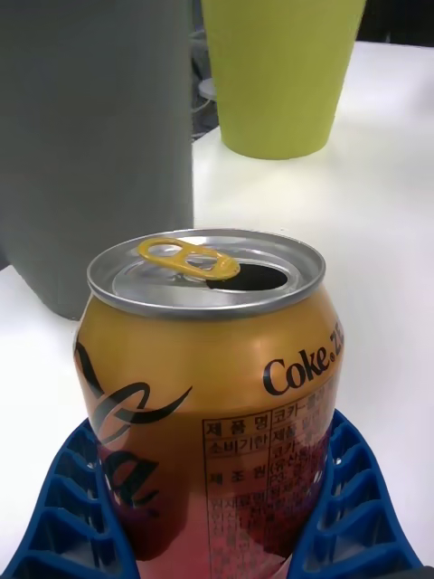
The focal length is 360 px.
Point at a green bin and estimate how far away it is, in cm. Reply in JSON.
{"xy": [276, 78], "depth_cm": 40.3}
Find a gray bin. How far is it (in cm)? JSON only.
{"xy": [95, 146], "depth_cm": 19.4}
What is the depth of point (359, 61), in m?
0.737
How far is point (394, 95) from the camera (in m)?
0.611
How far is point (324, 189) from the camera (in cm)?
43.1
